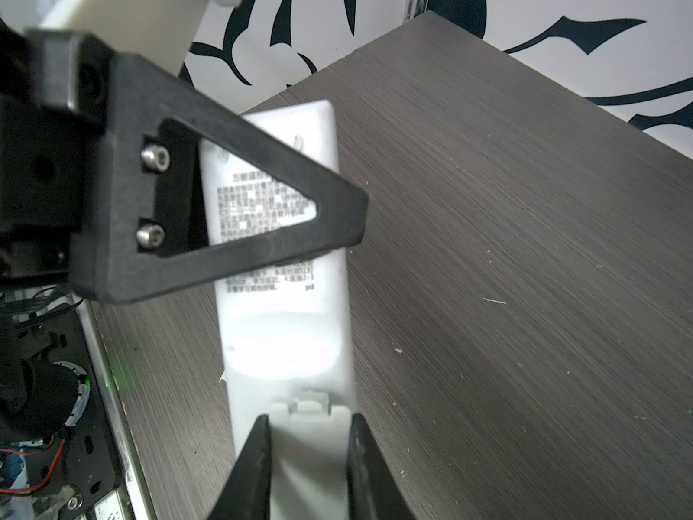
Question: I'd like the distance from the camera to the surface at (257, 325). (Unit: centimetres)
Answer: Estimated at 9.7 centimetres.

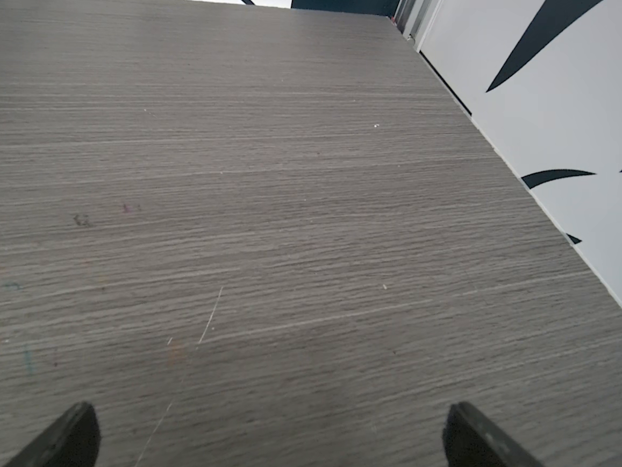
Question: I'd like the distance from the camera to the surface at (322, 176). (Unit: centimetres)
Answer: Estimated at 24.4 centimetres.

